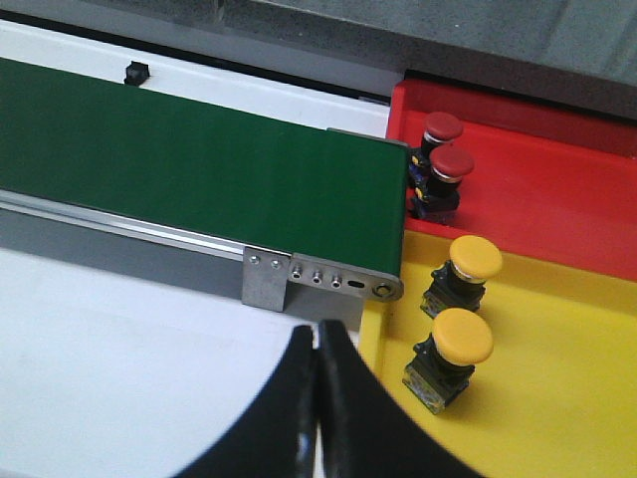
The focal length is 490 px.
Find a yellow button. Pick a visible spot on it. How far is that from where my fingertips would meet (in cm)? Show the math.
Where the fingertips would meet: at (327, 362), depth ~ 11.7 cm
Yellow button: at (463, 338), depth ~ 30.2 cm
Forward = object depth - fingertip depth = 30.2 - 11.7 = 18.5 cm
Right of the fingertips ~ 8.8 cm
Down from the fingertips ~ 3.6 cm
Distance = sqrt(forward**2 + right**2 + down**2) = sqrt(18.5**2 + 8.8**2 + 3.6**2) = 20.8 cm
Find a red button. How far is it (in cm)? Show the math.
Position in the image: (443, 126)
Edge pixels: (425, 126), (462, 126)
Apparent size = 462 - 425 = 37 px
Physical size ~ 3.4 cm
Depth = focal length * physical size / apparent size = 490 * 3.4 / 37 = 45.0 cm
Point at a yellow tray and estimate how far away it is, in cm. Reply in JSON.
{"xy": [547, 408], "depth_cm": 35.9}
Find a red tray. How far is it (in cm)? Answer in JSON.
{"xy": [549, 191], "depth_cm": 52.9}
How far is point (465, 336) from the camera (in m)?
0.303
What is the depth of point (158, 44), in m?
0.616
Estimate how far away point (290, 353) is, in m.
0.096
